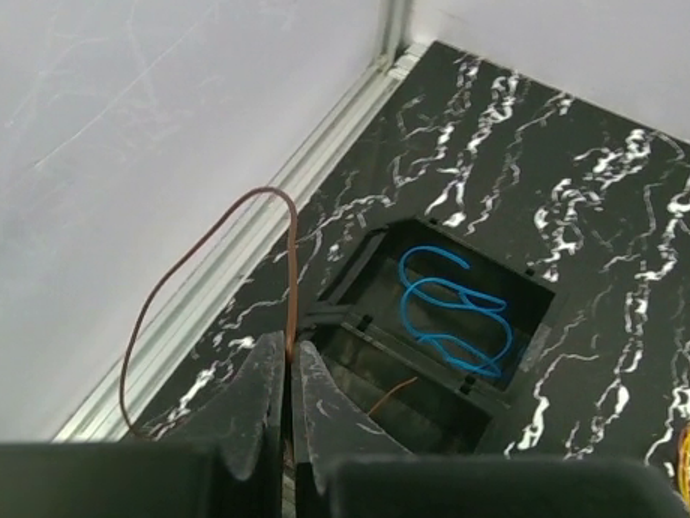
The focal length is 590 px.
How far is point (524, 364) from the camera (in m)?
0.44
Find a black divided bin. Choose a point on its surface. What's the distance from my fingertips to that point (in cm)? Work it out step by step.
Where the fingertips would meet: pixel (293, 354), depth ≈ 14.9 cm
Black divided bin: pixel (453, 296), depth ≈ 54.9 cm
Forward = object depth - fingertip depth = 54.9 - 14.9 = 40.0 cm
Right of the fingertips ≈ 14.6 cm
Down from the fingertips ≈ -0.3 cm
Total distance = √(forward² + right² + down²) = √(40.0² + 14.6² + (-0.3)²) = 42.6 cm
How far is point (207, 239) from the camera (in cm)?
58.6
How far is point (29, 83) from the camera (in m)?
0.32
